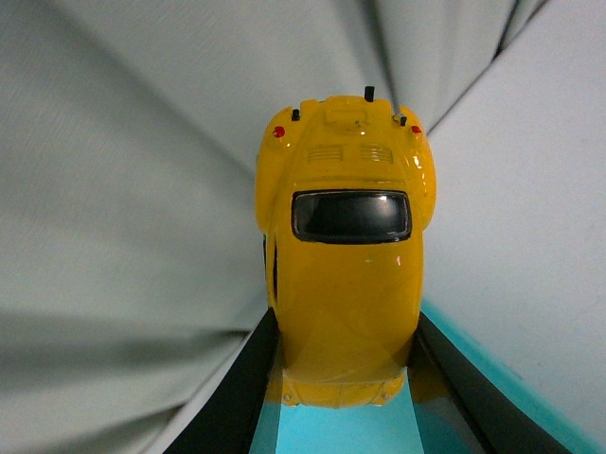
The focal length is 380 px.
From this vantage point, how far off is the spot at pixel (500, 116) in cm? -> 37.6
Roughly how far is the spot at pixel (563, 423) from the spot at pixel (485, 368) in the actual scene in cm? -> 6.3
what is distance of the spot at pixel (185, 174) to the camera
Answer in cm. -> 20.2
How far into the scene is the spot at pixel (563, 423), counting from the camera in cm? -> 28.6
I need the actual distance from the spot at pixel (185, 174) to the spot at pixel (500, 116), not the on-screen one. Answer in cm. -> 32.5
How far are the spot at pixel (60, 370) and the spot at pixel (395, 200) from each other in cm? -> 23.1
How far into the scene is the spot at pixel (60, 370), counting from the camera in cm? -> 22.1
